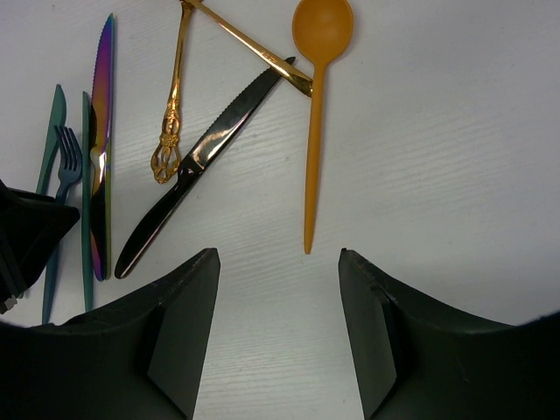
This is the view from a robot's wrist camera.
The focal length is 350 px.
Operator: Can you tell if point (241, 378) is more than 20 cm away from the camera? Return a boolean.
Robot: True
Operator: Looking at this photo, is point (56, 286) farther from the camera than point (245, 132)? Return a boolean.
Robot: True
Operator: How far from the camera would you say the gold utensil at (246, 43) is?
Robot: About 24.6 cm.
Operator: I want to know how far point (459, 170) is from the camera.
Robot: About 21.8 cm.
Operator: How far is point (553, 185) from where the picture was taken?
Robot: About 20.6 cm.
